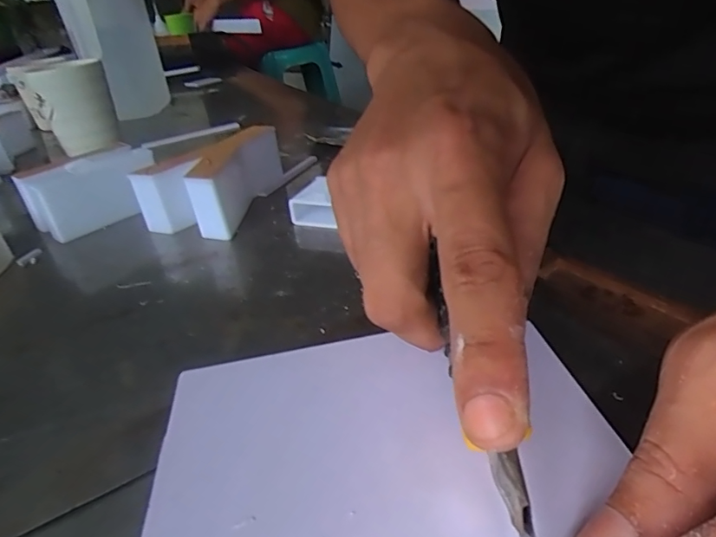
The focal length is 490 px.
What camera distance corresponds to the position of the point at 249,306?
24.4 cm

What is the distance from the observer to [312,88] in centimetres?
180.0

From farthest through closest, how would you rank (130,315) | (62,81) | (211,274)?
(62,81) > (211,274) > (130,315)

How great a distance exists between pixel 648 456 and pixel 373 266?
0.090m

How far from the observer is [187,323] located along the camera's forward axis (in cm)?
23.5

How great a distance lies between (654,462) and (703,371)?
26mm

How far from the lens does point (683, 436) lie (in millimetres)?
116

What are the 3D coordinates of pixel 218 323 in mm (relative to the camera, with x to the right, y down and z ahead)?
(-66, 26, 232)

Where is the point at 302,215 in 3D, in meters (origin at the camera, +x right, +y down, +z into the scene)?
(-0.037, -0.035, 0.323)

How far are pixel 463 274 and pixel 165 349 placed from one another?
151mm

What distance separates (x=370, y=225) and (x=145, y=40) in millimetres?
624

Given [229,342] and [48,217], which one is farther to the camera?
[48,217]

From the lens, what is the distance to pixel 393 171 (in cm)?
15.8

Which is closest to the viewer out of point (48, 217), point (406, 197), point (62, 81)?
point (406, 197)

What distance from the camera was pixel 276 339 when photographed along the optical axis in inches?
8.61

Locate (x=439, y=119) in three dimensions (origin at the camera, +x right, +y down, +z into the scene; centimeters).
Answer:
(2.6, -4.7, 15.5)

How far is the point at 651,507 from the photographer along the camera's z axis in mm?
112

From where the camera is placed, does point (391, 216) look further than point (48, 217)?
No

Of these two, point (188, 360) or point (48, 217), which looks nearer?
point (188, 360)

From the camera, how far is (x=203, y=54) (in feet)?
3.703

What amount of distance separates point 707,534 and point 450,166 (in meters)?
0.103

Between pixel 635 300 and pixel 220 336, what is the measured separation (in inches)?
7.11

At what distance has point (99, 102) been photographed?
20.22 inches
